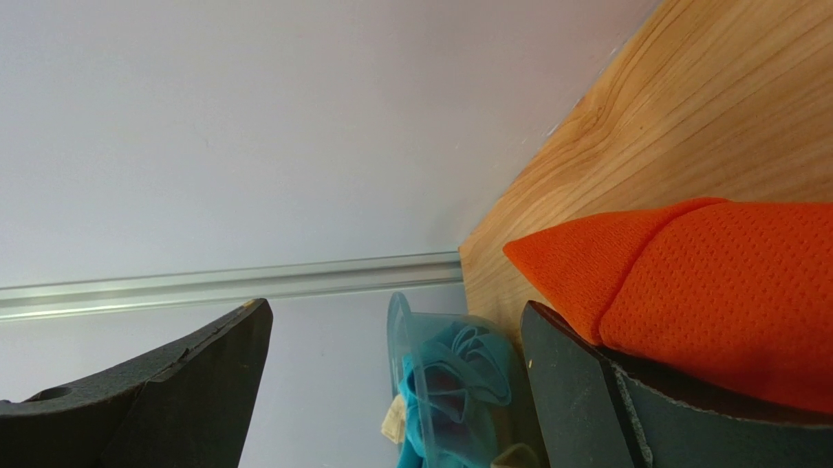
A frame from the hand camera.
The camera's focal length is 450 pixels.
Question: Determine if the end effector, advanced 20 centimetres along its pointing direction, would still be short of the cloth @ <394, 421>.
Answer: No.

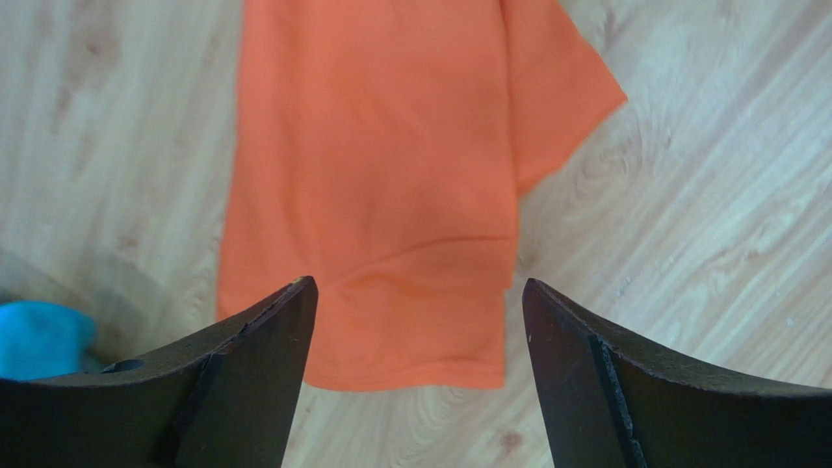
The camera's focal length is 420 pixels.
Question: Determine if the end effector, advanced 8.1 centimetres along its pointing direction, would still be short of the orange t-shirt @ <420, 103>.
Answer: Yes.

